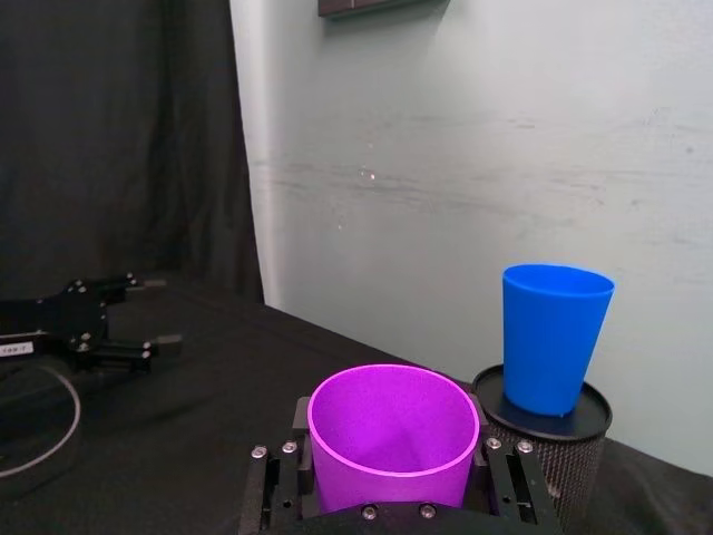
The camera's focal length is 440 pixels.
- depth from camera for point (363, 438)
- ~16.5 centimetres
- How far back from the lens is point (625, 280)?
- ~62.2 centimetres
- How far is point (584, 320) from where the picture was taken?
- ~23.8 centimetres
